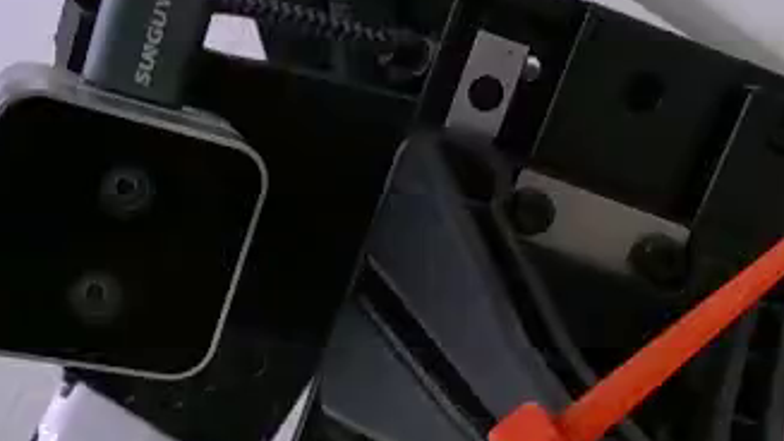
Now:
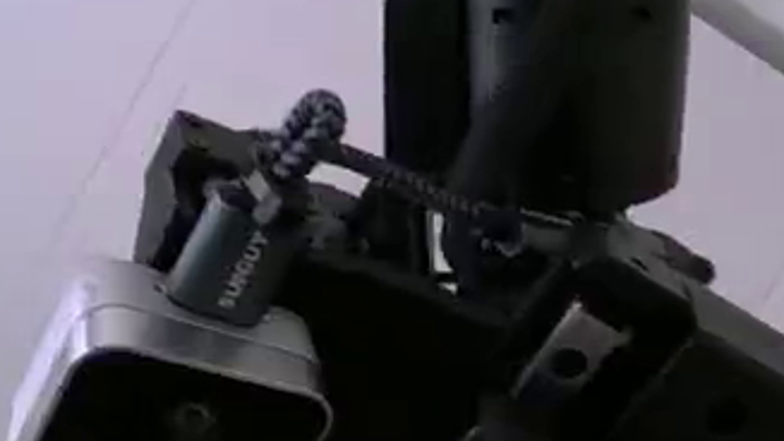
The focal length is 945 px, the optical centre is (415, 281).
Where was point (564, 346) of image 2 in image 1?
moved
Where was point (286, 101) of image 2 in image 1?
hidden
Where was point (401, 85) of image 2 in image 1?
moved
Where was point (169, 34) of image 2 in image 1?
hidden
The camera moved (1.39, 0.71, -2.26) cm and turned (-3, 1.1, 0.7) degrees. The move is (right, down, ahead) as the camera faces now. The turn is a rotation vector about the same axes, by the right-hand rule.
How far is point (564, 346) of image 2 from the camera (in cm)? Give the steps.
In image 1: it moved, so can't triangulate
Estimated depth ≈ 15.2 cm
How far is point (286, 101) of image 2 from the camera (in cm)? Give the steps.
In image 1: hidden, so can't triangulate
Estimated depth ≈ 85.4 cm
